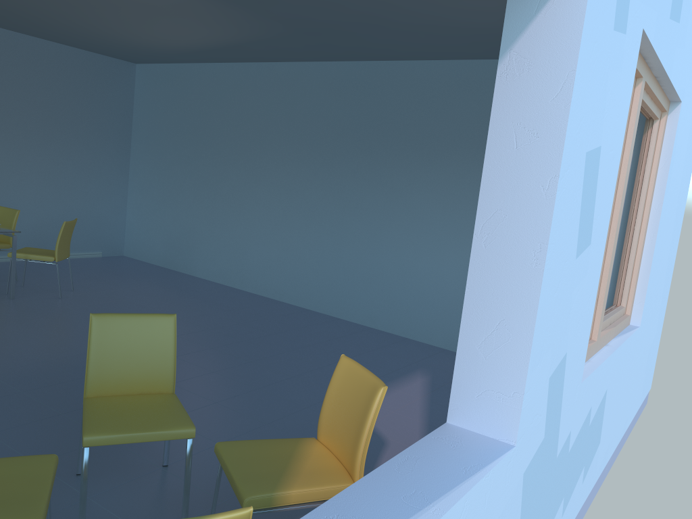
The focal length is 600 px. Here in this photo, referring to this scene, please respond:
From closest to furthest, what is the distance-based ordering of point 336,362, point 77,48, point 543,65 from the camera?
point 543,65 < point 336,362 < point 77,48

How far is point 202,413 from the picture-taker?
3.28 meters

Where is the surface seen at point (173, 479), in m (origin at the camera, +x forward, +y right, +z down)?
(2.57, -0.74, 0.94)

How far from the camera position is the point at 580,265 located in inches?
73.0

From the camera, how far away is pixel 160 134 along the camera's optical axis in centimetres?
746

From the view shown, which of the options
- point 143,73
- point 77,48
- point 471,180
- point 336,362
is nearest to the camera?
point 336,362

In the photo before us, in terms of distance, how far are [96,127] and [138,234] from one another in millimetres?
1424

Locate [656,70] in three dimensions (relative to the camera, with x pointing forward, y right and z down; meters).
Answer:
(2.62, 1.36, -0.83)

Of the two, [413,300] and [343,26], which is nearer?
[343,26]

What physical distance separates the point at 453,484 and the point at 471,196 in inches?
158

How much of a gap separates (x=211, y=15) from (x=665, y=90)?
3.33 m

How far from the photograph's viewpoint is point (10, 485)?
1722 millimetres

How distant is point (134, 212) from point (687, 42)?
6.61 metres

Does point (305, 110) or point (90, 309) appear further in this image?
point (305, 110)

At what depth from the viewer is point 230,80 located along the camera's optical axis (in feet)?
22.2

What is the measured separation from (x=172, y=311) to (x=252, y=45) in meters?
2.60

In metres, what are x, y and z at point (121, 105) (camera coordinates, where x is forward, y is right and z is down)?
(7.63, -2.85, -1.96)

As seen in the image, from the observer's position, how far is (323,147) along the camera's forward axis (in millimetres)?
5990

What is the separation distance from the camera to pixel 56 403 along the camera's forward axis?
320cm

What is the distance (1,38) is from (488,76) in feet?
16.6

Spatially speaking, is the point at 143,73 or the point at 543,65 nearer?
the point at 543,65

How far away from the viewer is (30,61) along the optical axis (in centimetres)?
660

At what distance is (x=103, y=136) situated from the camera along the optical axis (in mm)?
7486
